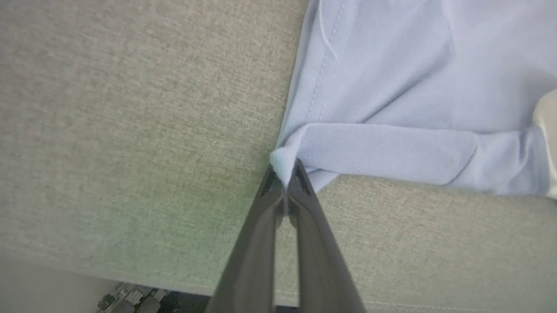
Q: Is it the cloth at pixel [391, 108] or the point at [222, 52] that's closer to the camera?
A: The point at [222, 52]
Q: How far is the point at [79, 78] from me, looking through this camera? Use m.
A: ~0.088 meters
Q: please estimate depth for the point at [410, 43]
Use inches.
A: ~4.8 inches
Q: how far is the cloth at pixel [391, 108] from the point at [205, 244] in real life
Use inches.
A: ~5.0 inches
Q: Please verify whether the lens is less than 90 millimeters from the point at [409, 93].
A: No
